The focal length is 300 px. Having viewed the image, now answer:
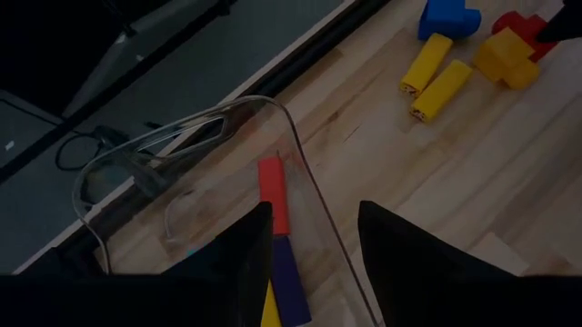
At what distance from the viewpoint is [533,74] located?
290 mm

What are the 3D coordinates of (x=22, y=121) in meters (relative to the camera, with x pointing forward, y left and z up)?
(1.394, 1.296, 0.215)

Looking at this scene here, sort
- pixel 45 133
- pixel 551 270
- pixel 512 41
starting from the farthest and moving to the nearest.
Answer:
pixel 45 133 > pixel 512 41 > pixel 551 270

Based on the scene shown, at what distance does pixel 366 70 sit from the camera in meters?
0.337

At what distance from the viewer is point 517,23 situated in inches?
11.84

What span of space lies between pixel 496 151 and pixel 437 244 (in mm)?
282

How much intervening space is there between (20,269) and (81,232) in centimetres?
6.7

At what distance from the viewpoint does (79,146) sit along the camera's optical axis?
134.1cm

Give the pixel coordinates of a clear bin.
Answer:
(236,118)

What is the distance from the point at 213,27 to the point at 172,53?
239 millimetres

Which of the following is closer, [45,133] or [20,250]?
[20,250]

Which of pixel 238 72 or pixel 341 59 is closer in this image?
pixel 341 59

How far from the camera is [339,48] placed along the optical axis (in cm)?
34.9

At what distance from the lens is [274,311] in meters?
0.254

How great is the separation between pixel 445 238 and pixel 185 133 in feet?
0.925

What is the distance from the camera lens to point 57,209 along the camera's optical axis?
1268 millimetres

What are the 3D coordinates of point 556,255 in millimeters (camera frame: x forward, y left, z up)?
(261, -236, -80)

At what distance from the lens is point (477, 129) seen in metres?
0.303
